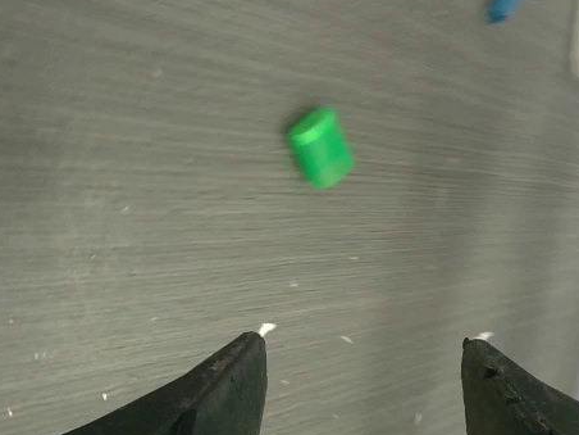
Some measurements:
<question>Lateral shift needed to align the end effector with the green cap at (x=322, y=146)?</question>
<answer>The arm's lateral step to align the jaws with the green cap at (x=322, y=146) is 2.1 cm left.</answer>
<question>Forward gap along the gripper's axis between gripper tips and the green cap at (x=322, y=146)?</question>
<answer>For the fingertips to be even with the green cap at (x=322, y=146), the arm must advance 13.4 cm.</answer>
